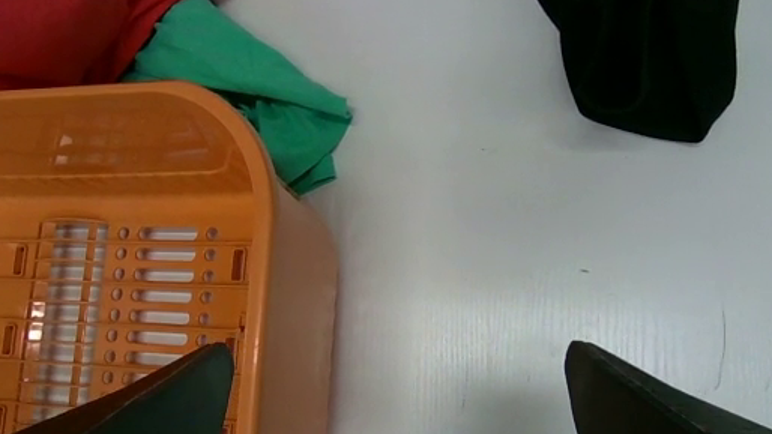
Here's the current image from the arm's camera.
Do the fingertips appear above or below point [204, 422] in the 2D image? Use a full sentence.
The fingertips appear above point [204, 422] in the 2D image.
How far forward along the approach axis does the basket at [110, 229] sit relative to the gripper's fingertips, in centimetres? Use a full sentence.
Looking down the gripper's axis, the fingertips are behind the basket at [110, 229] by 24.4 cm.
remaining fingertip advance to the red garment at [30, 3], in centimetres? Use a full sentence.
The along-axis distance from the fingertips to the red garment at [30, 3] works out to 26.0 cm.
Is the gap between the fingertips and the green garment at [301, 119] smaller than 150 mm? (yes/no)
No
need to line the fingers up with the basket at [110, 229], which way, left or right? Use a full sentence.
With respect to the fingers, the basket at [110, 229] is located on the left.
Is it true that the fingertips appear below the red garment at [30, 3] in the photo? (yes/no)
Yes.
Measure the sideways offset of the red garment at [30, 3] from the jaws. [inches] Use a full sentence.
Centering the tool tip on the red garment at [30, 3] calls for a sideways translation of 8.4 in left.
